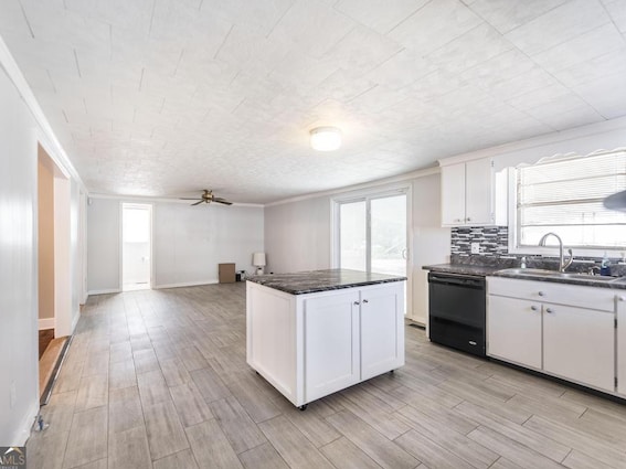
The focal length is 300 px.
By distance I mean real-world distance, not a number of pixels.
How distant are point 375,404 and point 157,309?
4296 millimetres

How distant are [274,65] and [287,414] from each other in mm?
2357

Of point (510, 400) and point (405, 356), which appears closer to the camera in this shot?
point (510, 400)

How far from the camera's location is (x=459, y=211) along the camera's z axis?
3.58 m

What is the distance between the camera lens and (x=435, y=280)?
353 centimetres

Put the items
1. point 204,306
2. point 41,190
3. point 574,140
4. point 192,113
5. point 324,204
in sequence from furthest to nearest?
point 324,204 → point 204,306 → point 41,190 → point 574,140 → point 192,113

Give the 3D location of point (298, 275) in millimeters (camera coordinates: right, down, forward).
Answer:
(-144, 408, 2963)

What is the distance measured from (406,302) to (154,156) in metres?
4.05

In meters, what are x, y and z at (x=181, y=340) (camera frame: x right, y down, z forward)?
(-1.63, 1.31, 3.66)

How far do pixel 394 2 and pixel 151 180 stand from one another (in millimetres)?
4818

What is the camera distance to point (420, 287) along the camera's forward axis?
440 cm

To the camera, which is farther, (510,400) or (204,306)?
(204,306)

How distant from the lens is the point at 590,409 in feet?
7.43

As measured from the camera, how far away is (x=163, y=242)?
7.28 metres

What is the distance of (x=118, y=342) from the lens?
11.7ft

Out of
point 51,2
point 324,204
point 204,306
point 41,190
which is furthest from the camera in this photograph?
point 324,204

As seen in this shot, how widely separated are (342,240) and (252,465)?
471 centimetres

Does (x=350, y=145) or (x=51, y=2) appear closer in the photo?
(x=51, y=2)

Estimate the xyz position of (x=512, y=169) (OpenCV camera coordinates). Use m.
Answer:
(2.29, -0.75, 3.44)

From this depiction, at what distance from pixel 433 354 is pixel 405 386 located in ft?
2.83

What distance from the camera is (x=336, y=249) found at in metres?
6.19

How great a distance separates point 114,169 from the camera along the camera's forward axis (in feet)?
13.9

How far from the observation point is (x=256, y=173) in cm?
454
